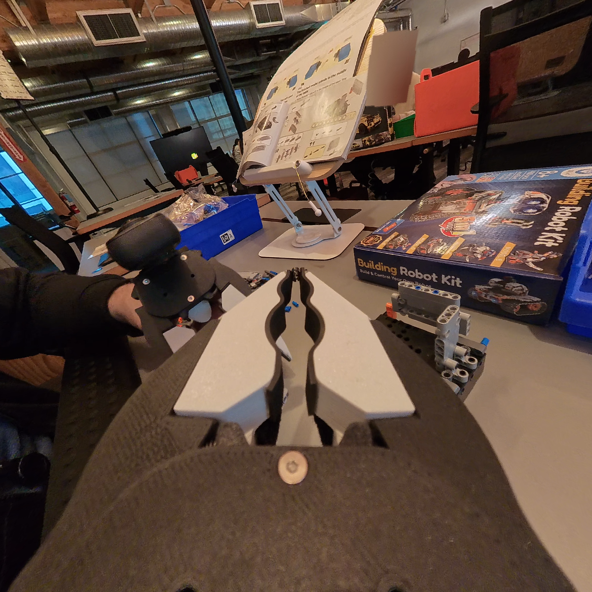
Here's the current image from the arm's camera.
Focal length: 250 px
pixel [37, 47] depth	122 inches
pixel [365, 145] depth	74 inches
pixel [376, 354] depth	3 inches
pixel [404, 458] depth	2 inches
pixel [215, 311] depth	11 inches
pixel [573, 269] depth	8 inches
